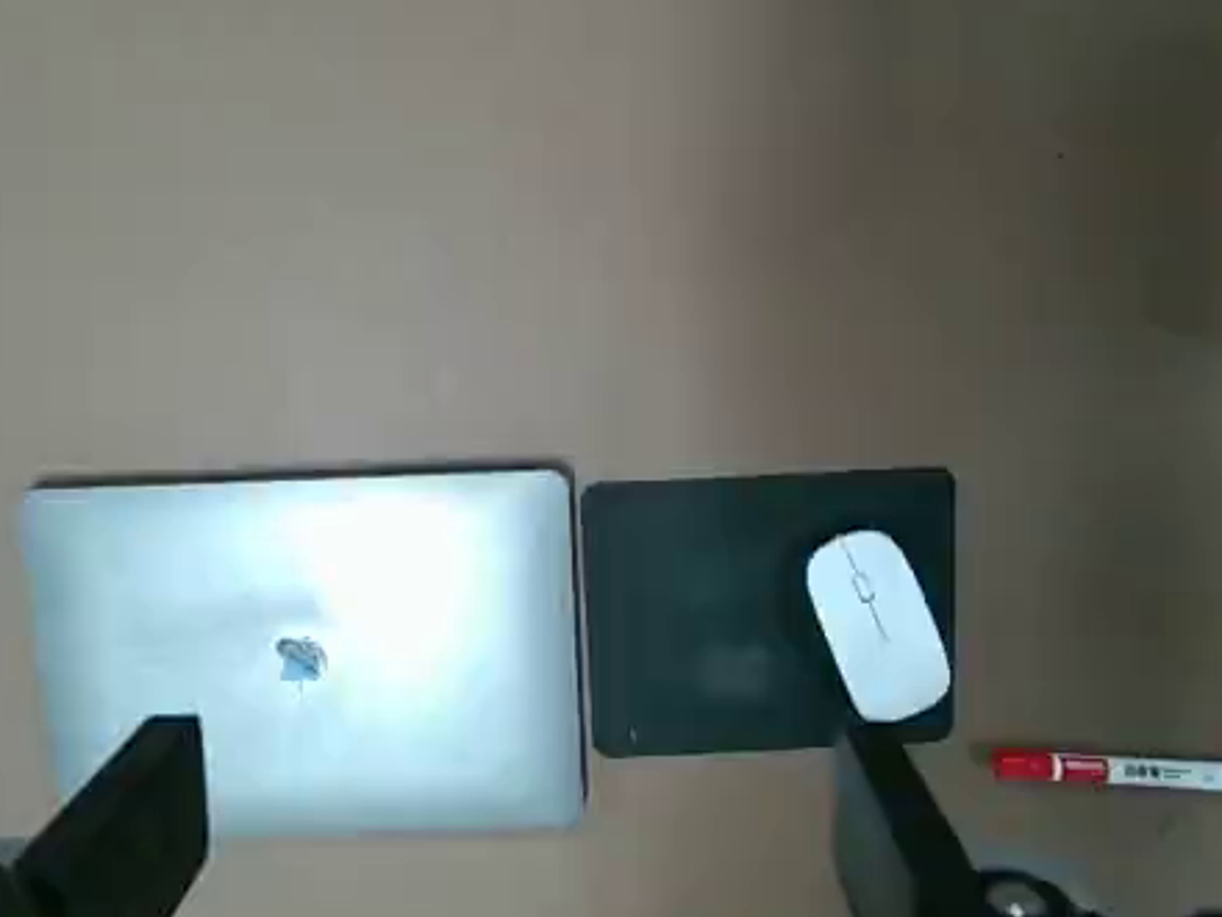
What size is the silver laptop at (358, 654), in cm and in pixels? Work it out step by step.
Real size ~ 30.4 cm
Endpoints: (39, 667), (575, 646)
Apparent size = sqrt((575 - 39)**2 + (667 - 646)**2) = 536 px
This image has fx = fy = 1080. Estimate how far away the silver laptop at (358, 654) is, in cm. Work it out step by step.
Distance = focal length * real size / apparent size = 1080 * 30.4 / 536 = 61.3 cm
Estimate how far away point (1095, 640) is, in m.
0.613
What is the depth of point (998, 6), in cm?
55.9
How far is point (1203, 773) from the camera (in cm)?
61.3
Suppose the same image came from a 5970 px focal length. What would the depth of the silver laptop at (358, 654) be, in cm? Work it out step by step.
Distance = focal length * real size / apparent size = 5970 * 30.4 / 536 = 338.6 cm
